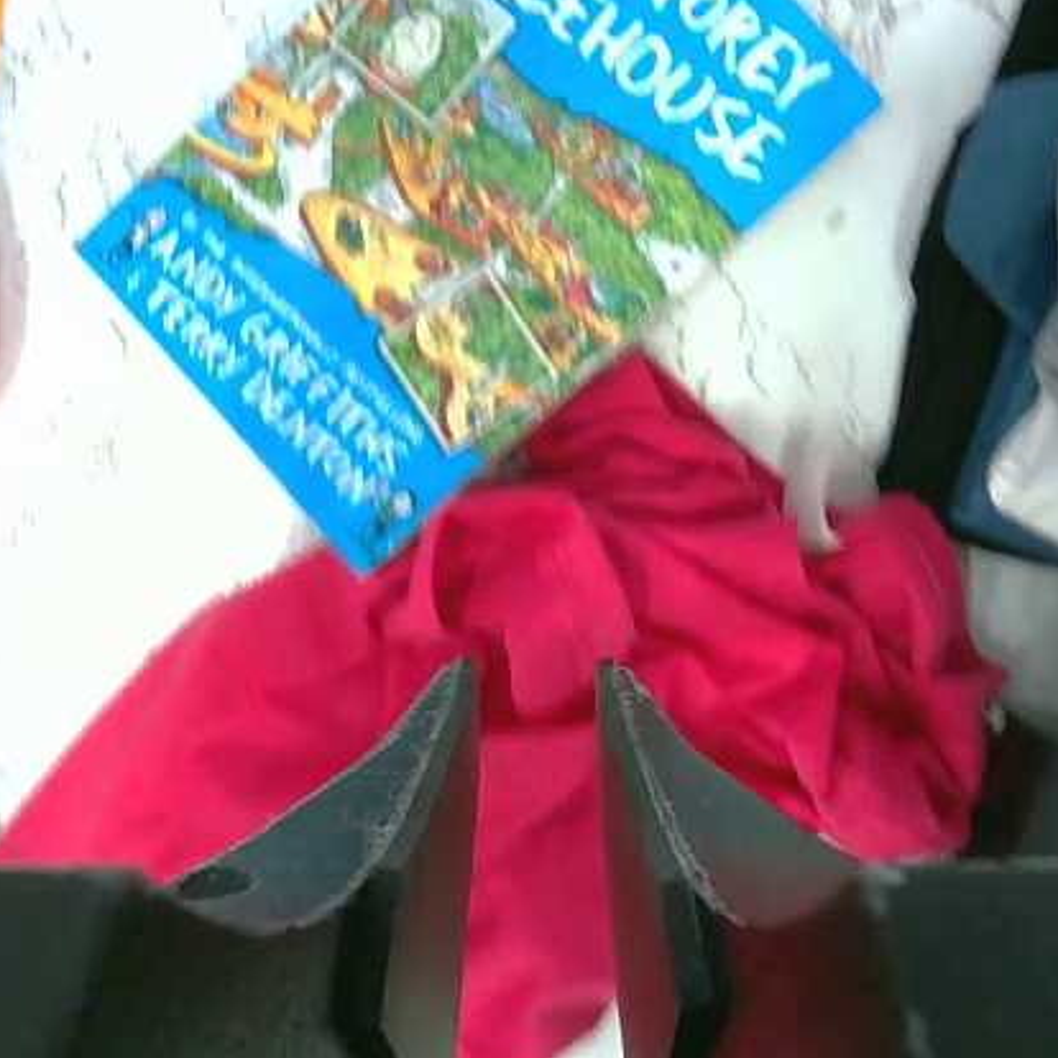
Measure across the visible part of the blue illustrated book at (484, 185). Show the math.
Real size ≈ 12.8 cm
Edges: (318, 6), (627, 340)
Apparent size = √((627 − 318)² + (340 − 6)²) = 455 px
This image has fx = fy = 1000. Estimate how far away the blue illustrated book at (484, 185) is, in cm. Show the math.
Distance from the camera = focal length × real size ÷ apparent size = 1000 × 12.8 ÷ 455 = 28.1 cm
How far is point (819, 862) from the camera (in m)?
0.079
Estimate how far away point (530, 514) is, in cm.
26.8
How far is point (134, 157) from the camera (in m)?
0.307
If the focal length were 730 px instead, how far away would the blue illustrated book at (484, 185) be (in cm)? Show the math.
Distance from the camera = focal length × real size ÷ apparent size = 730 × 12.8 ÷ 455 = 20.5 cm
